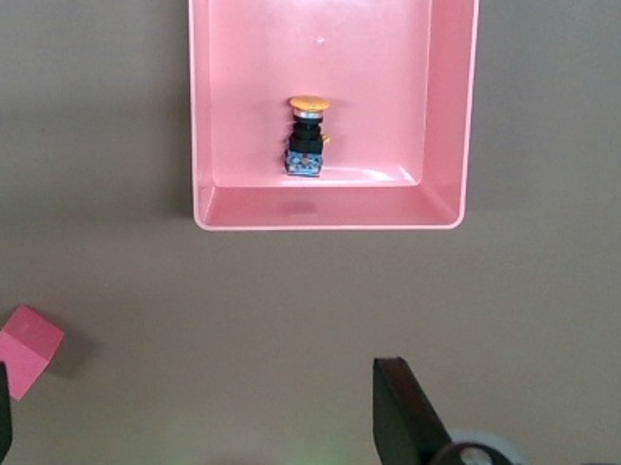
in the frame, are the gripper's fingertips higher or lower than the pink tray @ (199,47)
In the frame, the gripper's fingertips appear lower than the pink tray @ (199,47).

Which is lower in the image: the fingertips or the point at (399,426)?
The point at (399,426) is lower in the image.

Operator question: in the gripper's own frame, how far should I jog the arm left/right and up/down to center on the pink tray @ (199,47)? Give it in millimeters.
The gripper should go 16 millimetres left and 100 millimetres up.

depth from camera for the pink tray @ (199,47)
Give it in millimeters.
About 568 millimetres from the camera.

